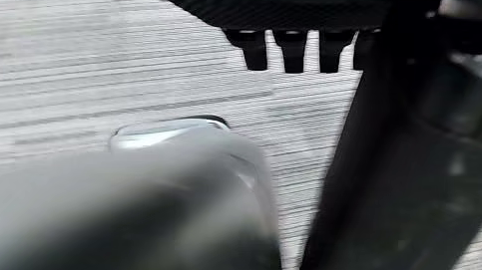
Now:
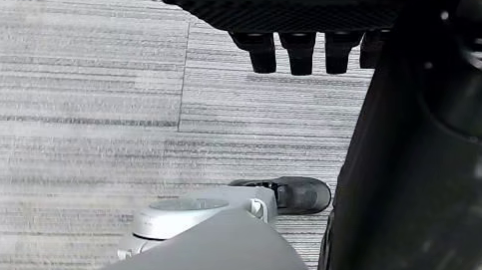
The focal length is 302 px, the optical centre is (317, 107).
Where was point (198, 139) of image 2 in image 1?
[292, 102]
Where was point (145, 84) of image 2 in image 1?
[234, 61]
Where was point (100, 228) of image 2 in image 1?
hidden
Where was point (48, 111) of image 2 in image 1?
[152, 98]
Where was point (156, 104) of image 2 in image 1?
[248, 77]
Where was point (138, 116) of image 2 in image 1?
[235, 90]
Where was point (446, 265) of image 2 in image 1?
on the gripper
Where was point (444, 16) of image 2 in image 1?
on the gripper
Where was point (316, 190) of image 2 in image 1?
hidden
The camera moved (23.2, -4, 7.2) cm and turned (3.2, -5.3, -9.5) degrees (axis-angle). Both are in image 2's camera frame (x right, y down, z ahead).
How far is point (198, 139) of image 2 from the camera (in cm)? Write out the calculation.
Match in image 1: (292, 102)
Lens distortion: small
With the camera's turn undone = (292, 102) rotated by (-3.2, 5.3, 9.5) degrees = (320, 117)
Shift in x = 320 − 198 = 122 px
Pixels from centre = 320 − 317 = 3 px
Depth = (focal length × move right − pixels from centre × move ahead) / shift = (302 × 23.2 − 3 × 7.2) / 122 = (7006.4 − 21.6) / 122 = 6984.8 / 122 = 57.3 cm
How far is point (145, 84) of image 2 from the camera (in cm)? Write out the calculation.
Match in image 1: (234, 61)
Lens distortion: small
With the camera's turn undone = (234, 61) rotated by (-3.2, 5.3, 9.5) degrees = (271, 68)
Shift in x = 271 − 145 = 126 px
Pixels from centre = 271 − 317 = -46 px
Depth = (focal length × move right − pixels from centre × move ahead) / shift = (302 × 23.2 − (-46) × 7.2) / 126 = (7006.4 − (-331.2)) / 126 = 7337.6 / 126 = 58.2 cm
